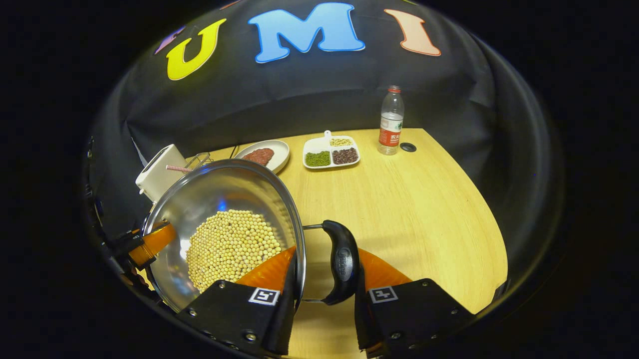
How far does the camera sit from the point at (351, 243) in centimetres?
11.0 cm.
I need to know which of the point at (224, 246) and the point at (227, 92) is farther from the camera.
The point at (227, 92).
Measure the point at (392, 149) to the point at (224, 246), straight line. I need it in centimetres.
45.4 cm.
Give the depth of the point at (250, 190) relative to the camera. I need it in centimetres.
19.9 cm.
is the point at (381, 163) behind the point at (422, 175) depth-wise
Yes.
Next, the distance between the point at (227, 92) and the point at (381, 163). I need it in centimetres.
58.8 cm.
